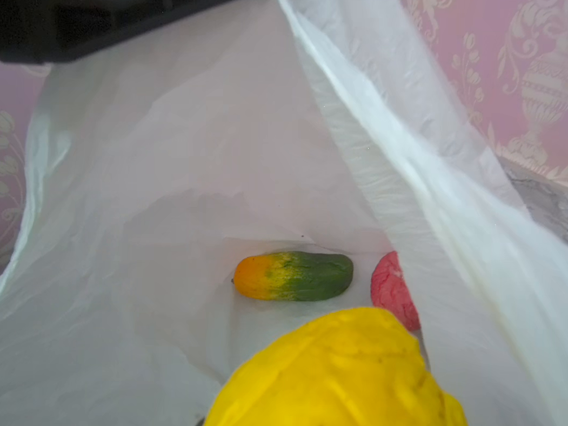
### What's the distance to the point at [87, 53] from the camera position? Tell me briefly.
4.0 in, roughly.

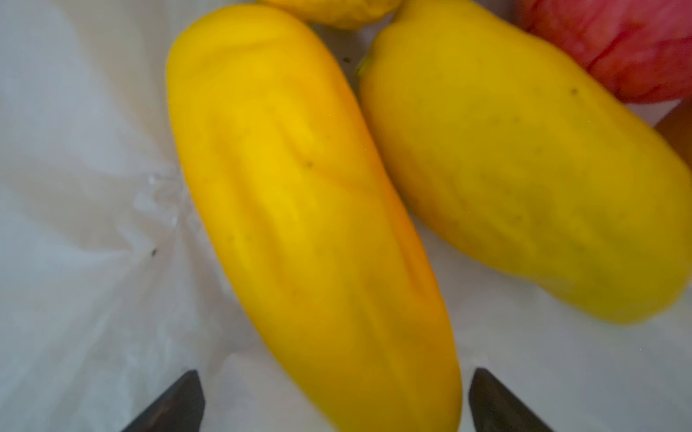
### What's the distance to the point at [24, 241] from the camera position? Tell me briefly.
3.5 in, roughly.

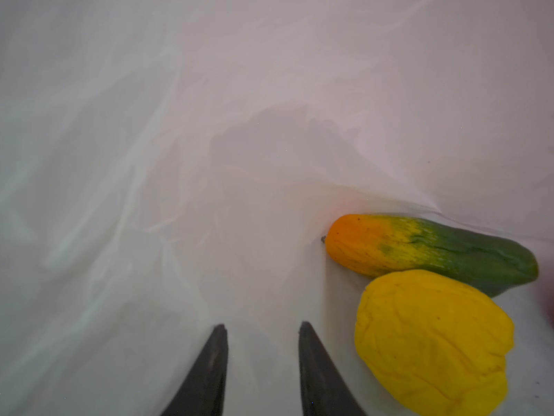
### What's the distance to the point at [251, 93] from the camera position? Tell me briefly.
12.0 in, roughly.

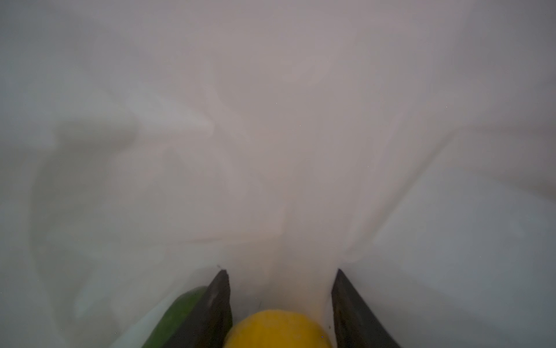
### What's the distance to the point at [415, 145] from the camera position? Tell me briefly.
5.3 in, roughly.

